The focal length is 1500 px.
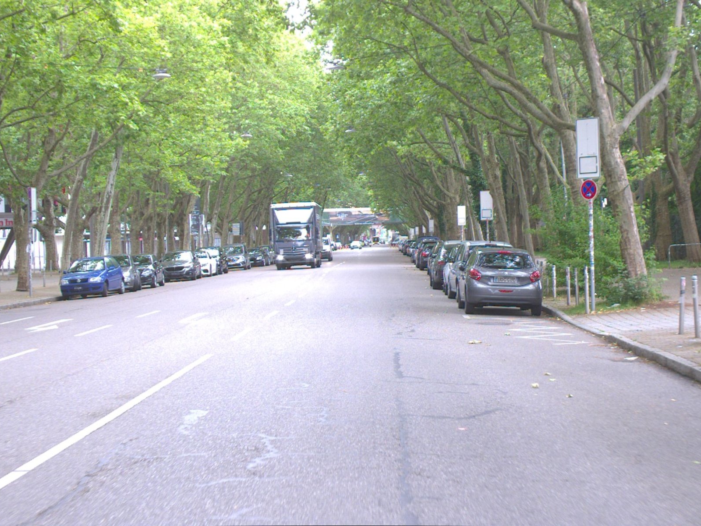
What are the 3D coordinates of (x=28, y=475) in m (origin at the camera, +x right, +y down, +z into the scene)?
(-2.21, 1.44, 10.27)

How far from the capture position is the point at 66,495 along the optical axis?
9448 millimetres

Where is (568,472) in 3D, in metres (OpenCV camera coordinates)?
(1.50, 1.43, 10.33)

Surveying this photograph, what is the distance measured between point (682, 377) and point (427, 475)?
8781mm

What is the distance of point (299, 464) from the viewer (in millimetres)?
10447

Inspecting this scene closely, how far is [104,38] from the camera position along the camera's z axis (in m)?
49.2

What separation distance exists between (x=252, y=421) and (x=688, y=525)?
5.32m

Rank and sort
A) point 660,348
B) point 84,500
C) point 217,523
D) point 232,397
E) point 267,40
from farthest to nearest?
point 267,40 > point 660,348 > point 232,397 > point 84,500 > point 217,523

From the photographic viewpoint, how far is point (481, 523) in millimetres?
8404

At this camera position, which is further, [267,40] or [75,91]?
[267,40]

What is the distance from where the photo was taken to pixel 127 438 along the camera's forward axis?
12.1 metres

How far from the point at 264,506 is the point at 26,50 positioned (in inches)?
1455

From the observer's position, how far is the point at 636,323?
2763 cm

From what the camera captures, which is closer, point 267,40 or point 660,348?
point 660,348

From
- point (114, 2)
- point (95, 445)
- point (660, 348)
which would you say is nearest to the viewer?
point (95, 445)

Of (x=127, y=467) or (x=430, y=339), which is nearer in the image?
(x=127, y=467)

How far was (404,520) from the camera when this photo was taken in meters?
8.38

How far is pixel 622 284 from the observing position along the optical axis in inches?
1262

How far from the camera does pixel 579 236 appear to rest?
3848 cm

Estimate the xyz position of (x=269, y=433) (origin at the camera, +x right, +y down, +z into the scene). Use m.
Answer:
(-0.67, 1.40, 12.39)

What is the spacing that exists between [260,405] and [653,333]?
11305mm

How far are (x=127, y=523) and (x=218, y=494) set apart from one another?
1.11 metres

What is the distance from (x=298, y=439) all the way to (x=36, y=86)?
39.0m
